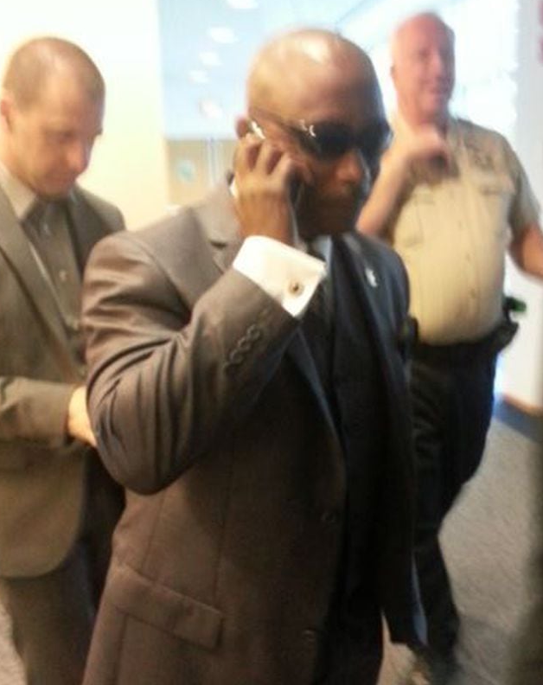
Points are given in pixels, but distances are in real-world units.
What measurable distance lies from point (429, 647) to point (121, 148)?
1.32 m

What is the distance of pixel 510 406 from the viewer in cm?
316

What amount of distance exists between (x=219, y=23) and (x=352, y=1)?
37 cm

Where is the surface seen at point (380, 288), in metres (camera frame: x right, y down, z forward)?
(0.12, -0.06, 0.96)

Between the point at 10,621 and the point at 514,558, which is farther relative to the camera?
the point at 514,558

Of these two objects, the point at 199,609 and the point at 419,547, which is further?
the point at 419,547

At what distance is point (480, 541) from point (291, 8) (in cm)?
170

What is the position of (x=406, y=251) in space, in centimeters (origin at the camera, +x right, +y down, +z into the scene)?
(27, -18, 173)

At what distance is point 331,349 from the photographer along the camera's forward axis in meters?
0.89

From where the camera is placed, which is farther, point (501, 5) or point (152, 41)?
point (501, 5)

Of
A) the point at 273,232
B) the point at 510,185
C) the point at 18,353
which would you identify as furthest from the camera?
the point at 510,185

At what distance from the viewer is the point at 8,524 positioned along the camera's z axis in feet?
3.99

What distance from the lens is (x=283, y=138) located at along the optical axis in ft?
2.75

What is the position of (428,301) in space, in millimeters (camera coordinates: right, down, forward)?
(325, -85, 1784)

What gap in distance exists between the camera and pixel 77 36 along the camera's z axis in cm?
185

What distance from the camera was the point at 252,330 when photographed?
2.42ft

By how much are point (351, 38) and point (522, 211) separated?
1024 mm

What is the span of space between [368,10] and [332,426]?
170cm

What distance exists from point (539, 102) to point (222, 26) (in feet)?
3.38

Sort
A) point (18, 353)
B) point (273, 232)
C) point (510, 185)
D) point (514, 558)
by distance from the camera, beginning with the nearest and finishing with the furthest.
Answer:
point (273, 232) < point (18, 353) < point (510, 185) < point (514, 558)

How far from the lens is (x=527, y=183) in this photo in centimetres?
181

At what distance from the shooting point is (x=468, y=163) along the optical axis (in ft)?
5.70

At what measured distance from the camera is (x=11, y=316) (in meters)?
1.14
